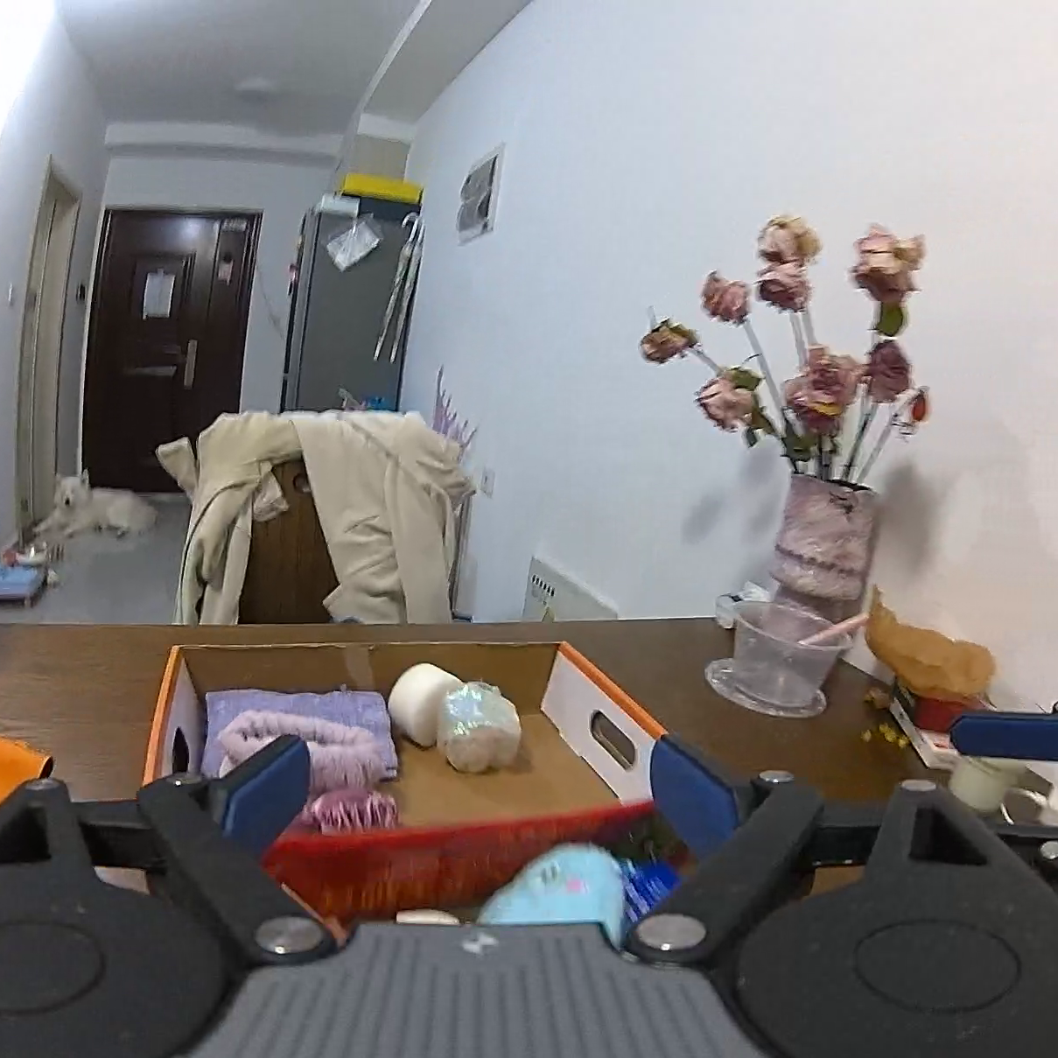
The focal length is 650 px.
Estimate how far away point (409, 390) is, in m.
2.93
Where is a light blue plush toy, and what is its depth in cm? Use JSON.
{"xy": [561, 889], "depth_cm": 28.4}
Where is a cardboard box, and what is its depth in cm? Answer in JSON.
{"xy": [578, 692], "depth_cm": 53.2}
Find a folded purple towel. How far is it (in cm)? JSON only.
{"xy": [367, 709], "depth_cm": 47.9}
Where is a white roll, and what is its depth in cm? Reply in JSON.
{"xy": [423, 705], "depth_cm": 48.0}
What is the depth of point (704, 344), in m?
1.10
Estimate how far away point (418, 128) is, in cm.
293.7
